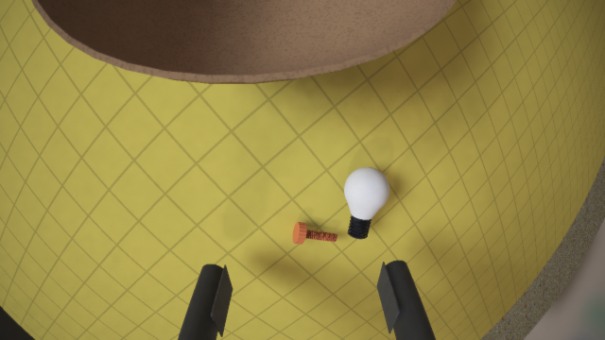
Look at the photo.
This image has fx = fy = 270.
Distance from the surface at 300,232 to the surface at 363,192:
3.9 centimeters
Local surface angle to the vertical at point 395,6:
26 deg
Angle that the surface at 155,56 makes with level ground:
67 deg
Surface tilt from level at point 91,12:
68 deg
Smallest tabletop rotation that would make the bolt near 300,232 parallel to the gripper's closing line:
16 deg
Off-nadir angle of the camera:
19 deg
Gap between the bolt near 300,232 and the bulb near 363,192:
0.6 centimeters
